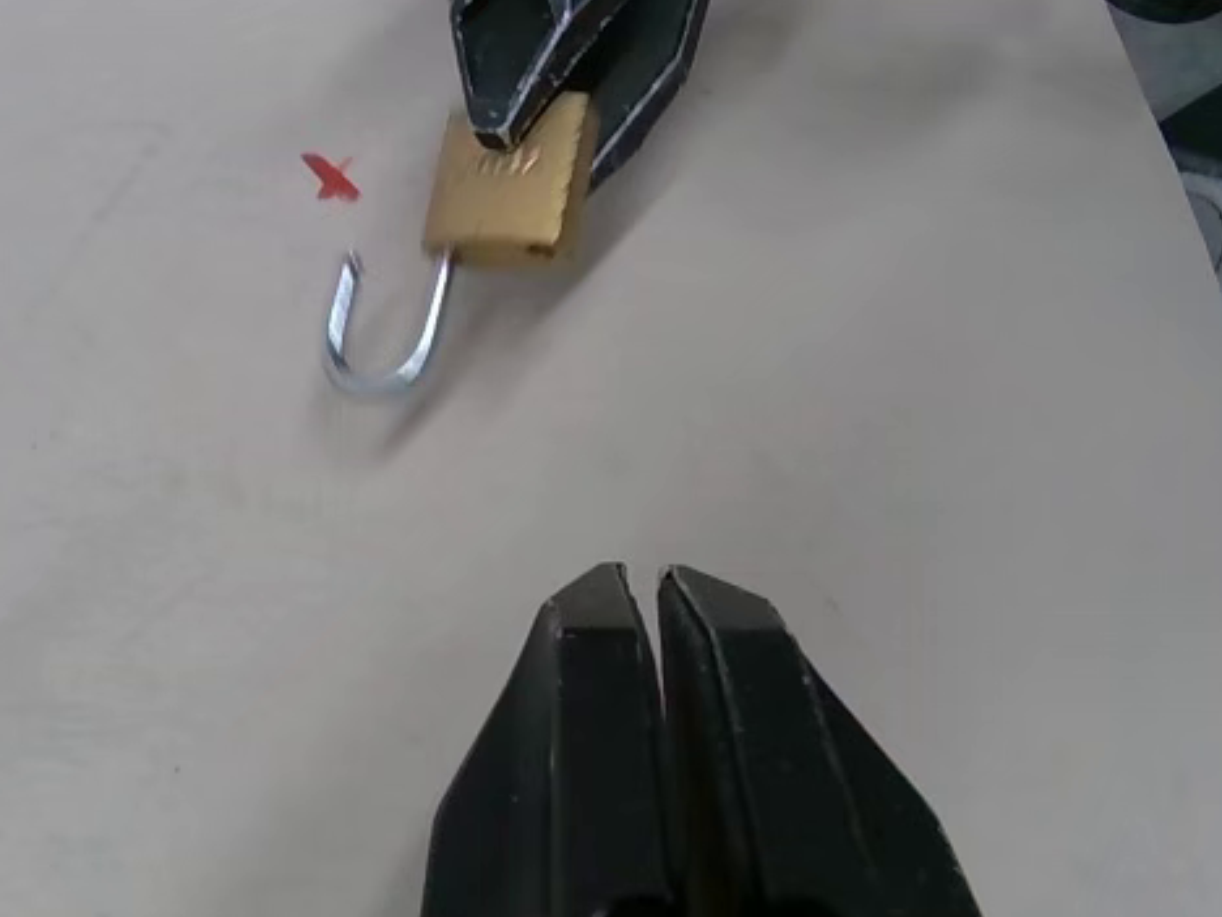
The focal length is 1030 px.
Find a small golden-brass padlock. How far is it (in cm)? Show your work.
Pixel: (507, 207)
Edges: (440, 165), (589, 190)
Span in the image = sqrt((589 - 440)**2 + (190 - 165)**2) = 151 px
Physical span ~ 2.4 cm
Depth = focal length * physical span / span in the image = 1030 * 2.4 / 151 = 16.4 cm
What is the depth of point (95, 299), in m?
0.172
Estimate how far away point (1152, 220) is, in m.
0.188
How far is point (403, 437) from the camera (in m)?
0.160
